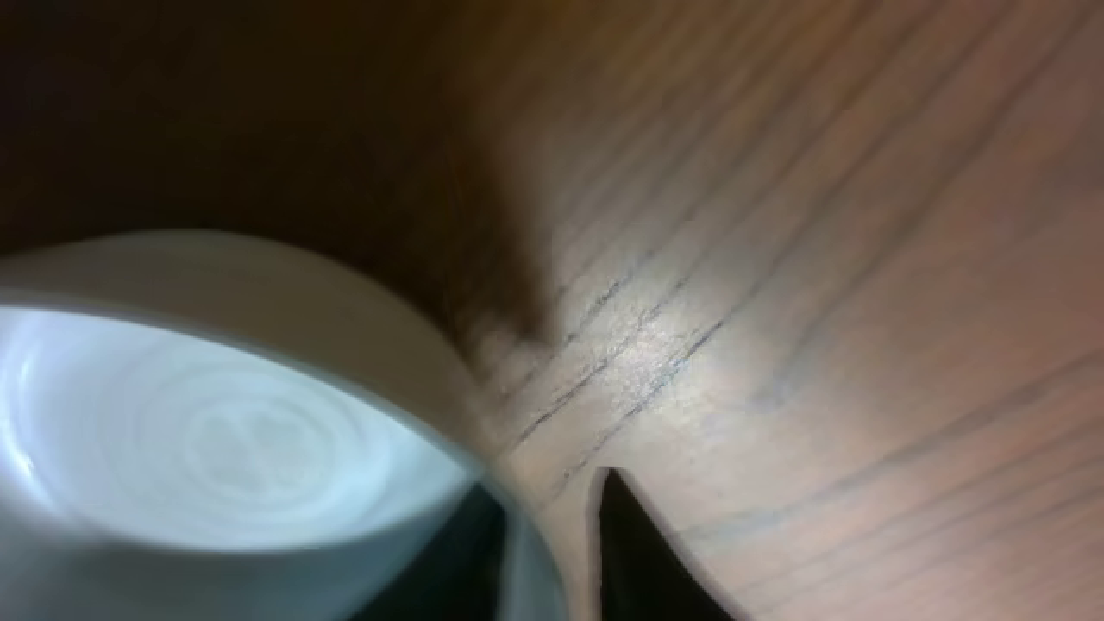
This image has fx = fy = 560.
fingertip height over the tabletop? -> about 0.028 m
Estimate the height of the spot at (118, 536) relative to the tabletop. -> about 0.000 m
